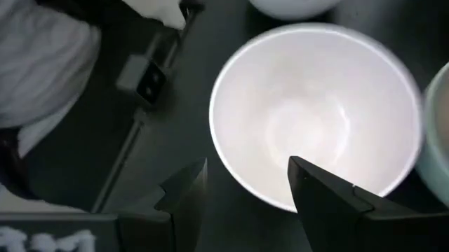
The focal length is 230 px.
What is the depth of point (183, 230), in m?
0.068
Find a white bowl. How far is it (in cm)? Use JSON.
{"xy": [316, 101], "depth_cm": 22.0}
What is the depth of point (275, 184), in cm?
17.7
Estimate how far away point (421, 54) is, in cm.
23.4
